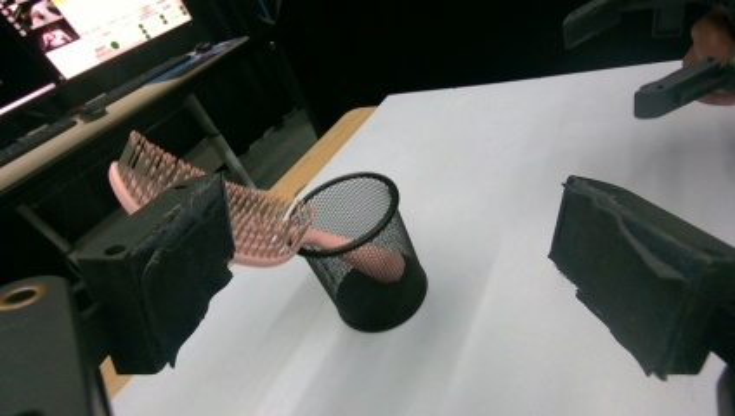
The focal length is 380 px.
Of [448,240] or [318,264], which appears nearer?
[318,264]

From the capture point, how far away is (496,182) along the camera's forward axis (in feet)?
1.295

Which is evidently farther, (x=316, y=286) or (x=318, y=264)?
(x=316, y=286)

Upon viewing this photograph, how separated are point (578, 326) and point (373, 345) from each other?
0.147 meters

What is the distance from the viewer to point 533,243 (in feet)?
1.045

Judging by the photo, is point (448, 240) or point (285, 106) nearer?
point (448, 240)

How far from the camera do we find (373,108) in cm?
71.4

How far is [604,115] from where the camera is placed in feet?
1.372

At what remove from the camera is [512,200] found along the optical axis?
367 millimetres

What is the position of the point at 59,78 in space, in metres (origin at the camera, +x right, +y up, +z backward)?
(-1.074, 0.452, -1.302)

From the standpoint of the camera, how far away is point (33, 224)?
1.248 m

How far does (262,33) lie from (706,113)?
1293 millimetres

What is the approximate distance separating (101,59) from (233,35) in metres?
1.043

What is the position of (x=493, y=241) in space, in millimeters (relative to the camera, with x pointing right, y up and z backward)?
(112, -30, -334)

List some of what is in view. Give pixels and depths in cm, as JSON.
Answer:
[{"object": "cup", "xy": [368, 259], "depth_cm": 25.8}]

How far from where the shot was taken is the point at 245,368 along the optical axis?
0.324 m

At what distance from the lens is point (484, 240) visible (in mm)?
339

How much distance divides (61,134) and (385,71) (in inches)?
43.42
